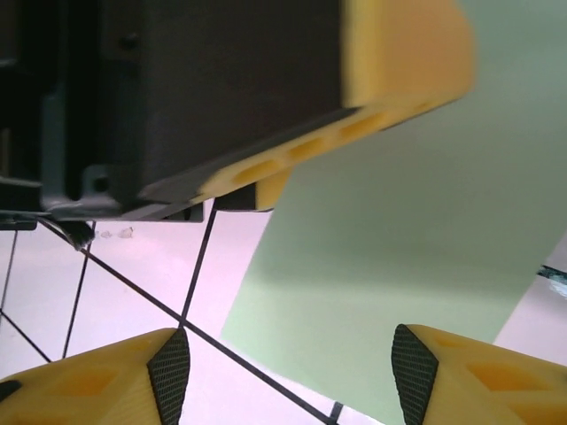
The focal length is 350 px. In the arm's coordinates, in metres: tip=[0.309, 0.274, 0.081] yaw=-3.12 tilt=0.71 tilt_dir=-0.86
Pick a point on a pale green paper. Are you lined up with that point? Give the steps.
Pale green paper: at (426, 223)
Where the gripper would land if lowered straight down: (367, 301)
Error right in the picture ≈ 0.026 m
Error up in the picture ≈ 0.033 m
Picture right, in the arm's axes = (cos(yaw), sin(yaw)) = (cos(-3.12), sin(-3.12)) = (-1.000, -0.022)
Picture up, in the arm's axes = (-sin(yaw), cos(yaw)) = (0.022, -1.000)
Move = error right × picture right + error up × picture up = 0.026 × (-1.000, -0.022) + 0.033 × (0.022, -1.000) = (-0.025, -0.034) m
New position = tip + move = (0.309, 0.274) + (-0.025, -0.034) = (0.284, 0.240) m
Length of the move = √((-0.025)² + (-0.034)²) = 0.042 m
Lined up (within 0.02 m)? 0.042 ≥ 0.02, so no
